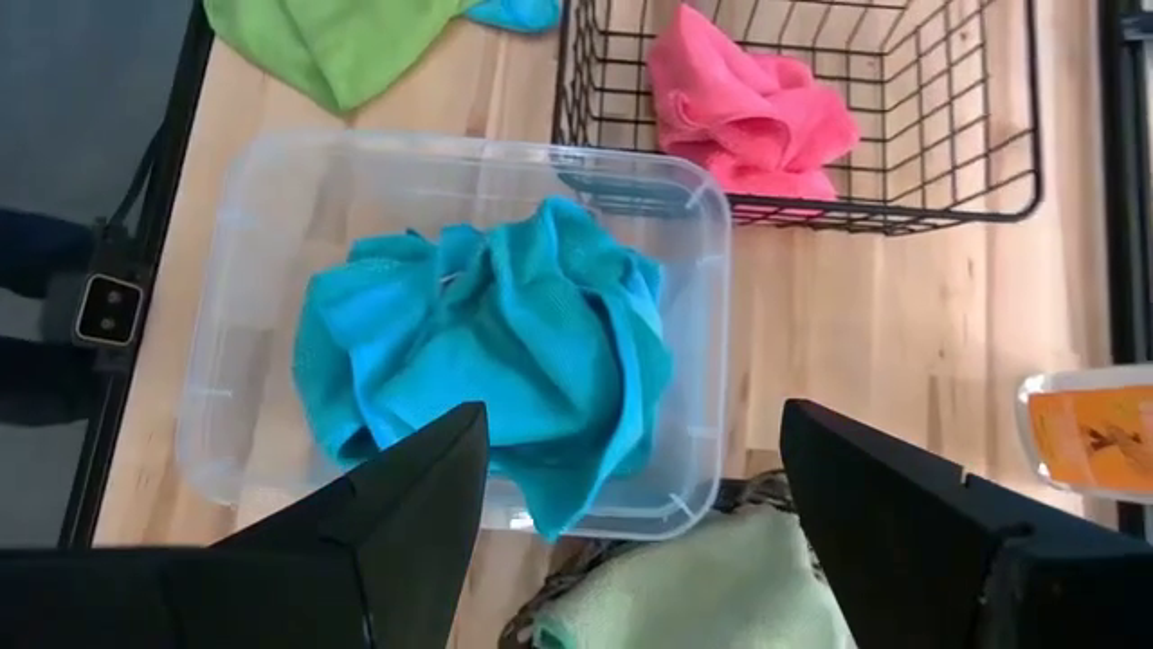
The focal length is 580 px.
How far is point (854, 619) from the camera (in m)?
0.083
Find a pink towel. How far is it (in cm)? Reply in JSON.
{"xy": [750, 118], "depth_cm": 37.8}
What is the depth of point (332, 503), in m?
0.066
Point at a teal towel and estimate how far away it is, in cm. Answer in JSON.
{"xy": [501, 316], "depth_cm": 30.2}
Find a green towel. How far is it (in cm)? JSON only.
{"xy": [717, 588], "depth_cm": 29.9}
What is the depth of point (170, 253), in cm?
43.5
